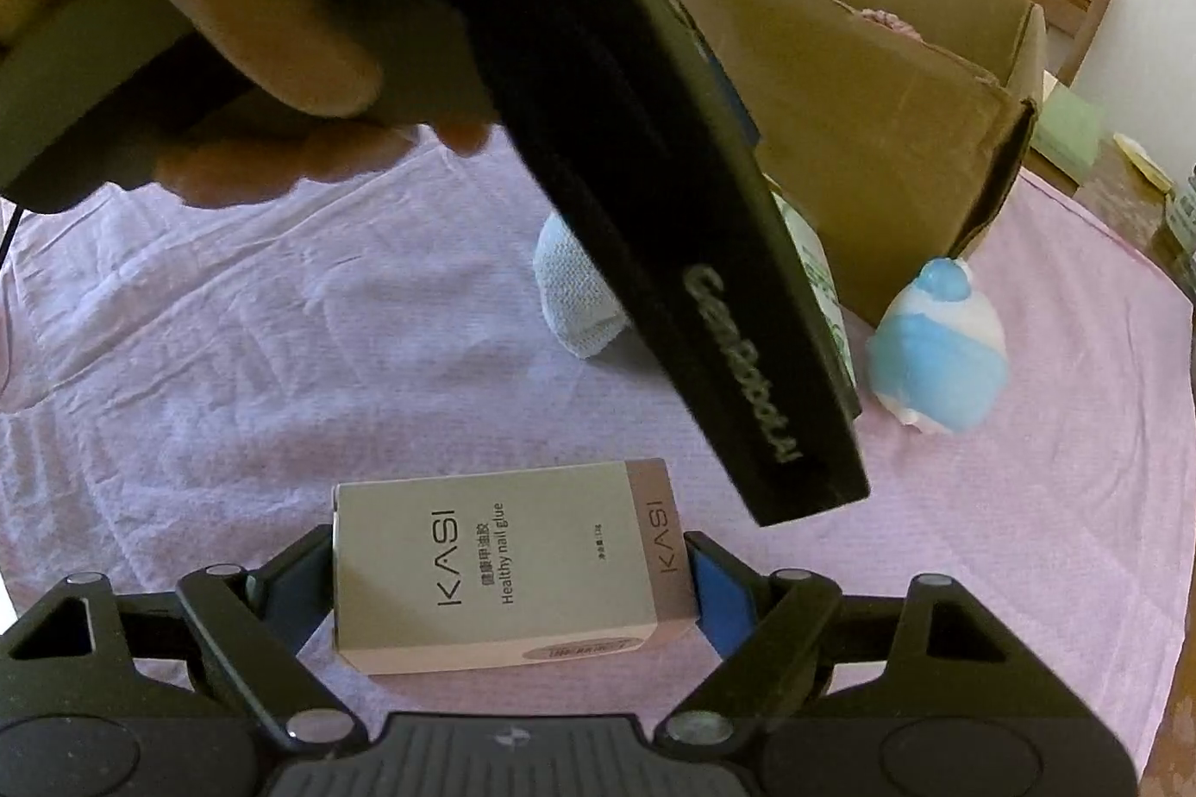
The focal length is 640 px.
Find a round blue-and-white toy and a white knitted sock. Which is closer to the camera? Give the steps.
Round blue-and-white toy: pixel (938, 354), depth: about 15.2 cm
White knitted sock: pixel (584, 316), depth: about 18.0 cm
Depths: 15.2 < 18.0
Answer: round blue-and-white toy
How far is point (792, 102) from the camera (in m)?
0.17
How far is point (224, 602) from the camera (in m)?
0.08
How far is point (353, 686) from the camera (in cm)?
13.6
